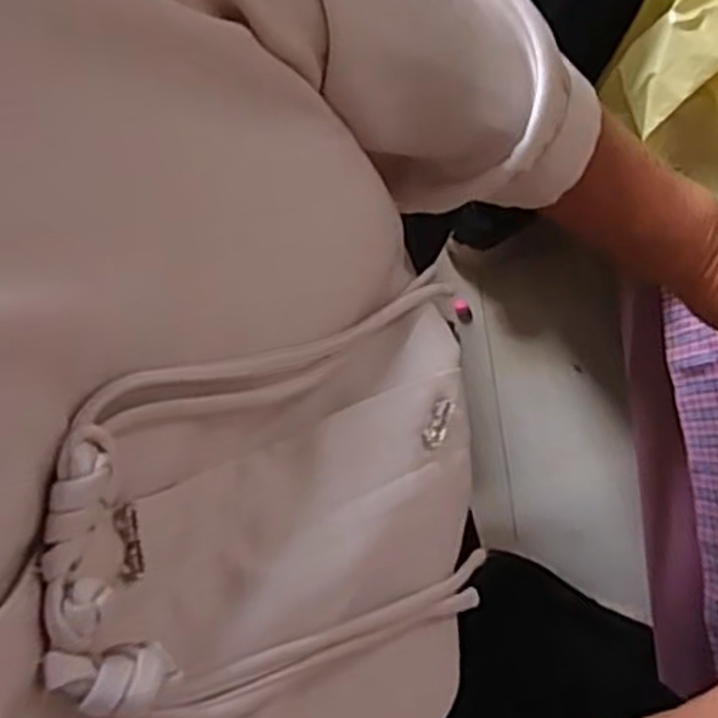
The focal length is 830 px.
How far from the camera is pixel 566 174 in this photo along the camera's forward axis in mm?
367

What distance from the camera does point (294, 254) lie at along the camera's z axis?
0.258 m

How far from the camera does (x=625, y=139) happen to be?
0.381 metres

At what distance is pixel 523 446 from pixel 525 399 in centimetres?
5.0

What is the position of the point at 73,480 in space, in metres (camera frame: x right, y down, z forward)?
(-0.056, 0.022, 0.185)

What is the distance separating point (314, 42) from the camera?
27.6 cm

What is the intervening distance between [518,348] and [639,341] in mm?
221

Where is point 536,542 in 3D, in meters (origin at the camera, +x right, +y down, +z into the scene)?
(0.190, 0.184, 0.889)

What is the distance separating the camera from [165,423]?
0.217 m

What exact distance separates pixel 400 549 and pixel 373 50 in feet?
0.561

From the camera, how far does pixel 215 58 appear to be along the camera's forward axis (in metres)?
0.227

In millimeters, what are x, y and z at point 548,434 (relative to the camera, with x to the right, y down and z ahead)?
(211, 78, 912)

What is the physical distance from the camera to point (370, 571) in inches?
10.34

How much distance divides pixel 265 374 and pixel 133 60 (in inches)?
3.58

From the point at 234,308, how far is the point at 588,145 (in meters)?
0.209

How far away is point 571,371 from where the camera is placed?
918 millimetres

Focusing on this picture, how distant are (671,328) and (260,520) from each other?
16.25 inches

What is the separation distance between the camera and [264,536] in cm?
24.9
